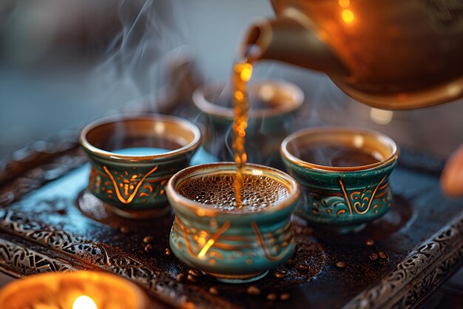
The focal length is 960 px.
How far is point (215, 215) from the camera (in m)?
0.535
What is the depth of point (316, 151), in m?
0.664
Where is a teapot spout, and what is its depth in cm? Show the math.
Location: (291, 46)
Endpoints: (247, 32), (348, 70)
Span in pixels = sqrt((348 - 247)^2 + (70 - 32)^2) = 108 px
Physical span: about 6.3 cm
Depth = focal length * physical span / span in pixels = 960 * 6.3 / 108 = 56.0 cm
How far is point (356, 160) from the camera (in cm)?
66.0
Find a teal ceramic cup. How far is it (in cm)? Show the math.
Location: (231, 226)
Endpoints: (174, 220), (291, 230)
Span in pixels = sqrt((291 - 174)^2 + (230 - 220)^2) = 117 px
Physical span: about 6.7 cm
Depth = focal length * physical span / span in pixels = 960 * 6.7 / 117 = 55.0 cm
